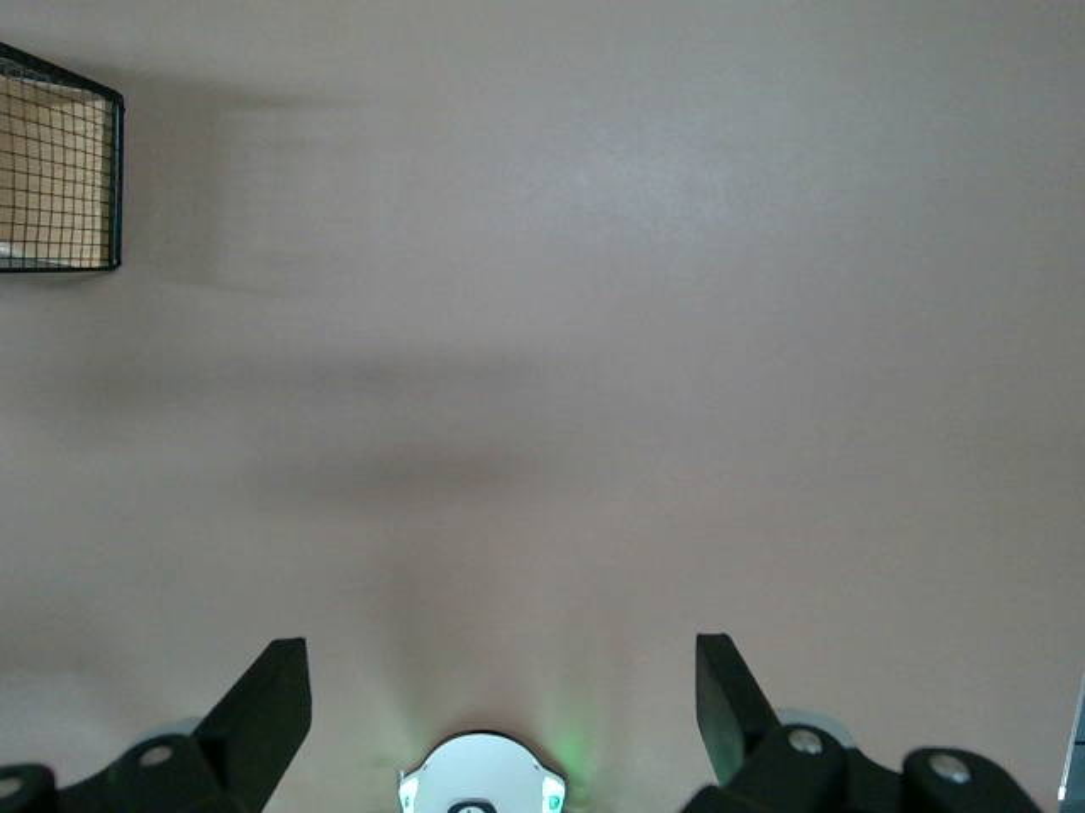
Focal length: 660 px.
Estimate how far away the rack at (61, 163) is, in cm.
51.7
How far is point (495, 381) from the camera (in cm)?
64.3
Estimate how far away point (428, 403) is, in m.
0.65
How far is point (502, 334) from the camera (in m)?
0.63
